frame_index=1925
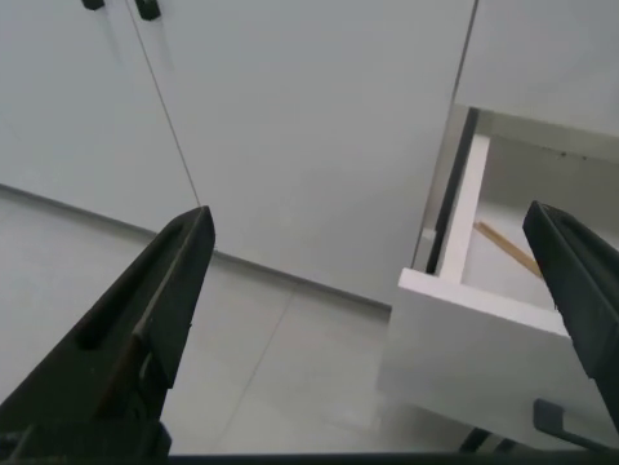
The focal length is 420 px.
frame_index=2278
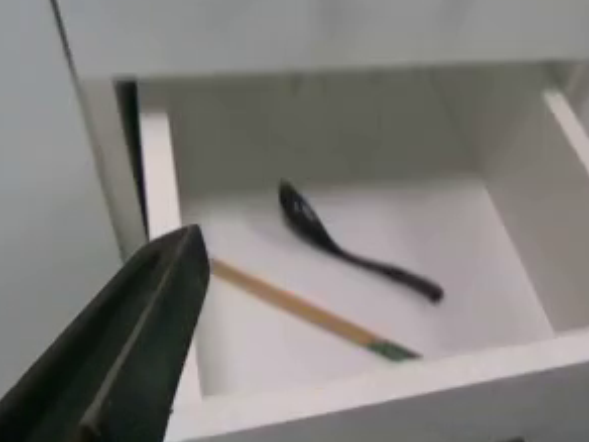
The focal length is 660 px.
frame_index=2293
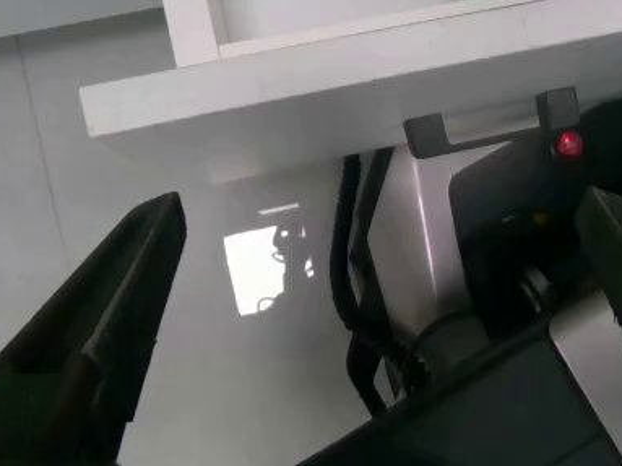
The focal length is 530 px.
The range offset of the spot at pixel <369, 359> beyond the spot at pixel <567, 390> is 24 centimeters.
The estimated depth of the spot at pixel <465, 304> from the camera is 50 centimeters.
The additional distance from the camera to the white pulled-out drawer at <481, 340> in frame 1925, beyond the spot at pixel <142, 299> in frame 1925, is 21 centimeters.
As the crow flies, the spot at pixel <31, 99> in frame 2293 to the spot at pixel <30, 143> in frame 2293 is 5 centimeters.
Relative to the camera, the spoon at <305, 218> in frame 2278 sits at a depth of 53 centimeters.
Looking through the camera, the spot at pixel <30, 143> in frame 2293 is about 67 centimeters away.
